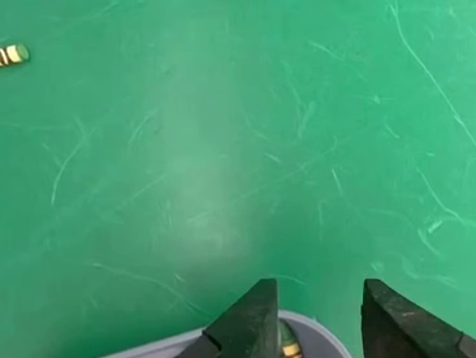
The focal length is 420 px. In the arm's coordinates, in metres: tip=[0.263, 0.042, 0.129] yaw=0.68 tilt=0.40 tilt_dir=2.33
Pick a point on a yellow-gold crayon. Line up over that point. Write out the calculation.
Yellow-gold crayon: pixel (13, 54)
Where the gripper would land: (313, 273)
Error right in the image: about -0.168 m
Error up in the image: about 0.123 m
Image right, in the arm's axes = (cos(yaw), sin(yaw)) = (cos(0.68), sin(0.68)) = (0.778, 0.629)
Image up, in the arm's axes = (-sin(yaw), cos(yaw)) = (-0.629, 0.778)
Move = error right * image right + error up * image up = -0.168 * (0.778, 0.629) + 0.123 * (-0.629, 0.778) = (-0.208, -0.010) m
New position = tip + move = (0.263, 0.042) + (-0.208, -0.010) = (0.055, 0.032) m
Distance to move = sqrt((-0.208)^2 + (-0.010)^2) = 0.208 m
Lined up to begin with (within 0.02 m)? 0.208 >= 0.02, so no
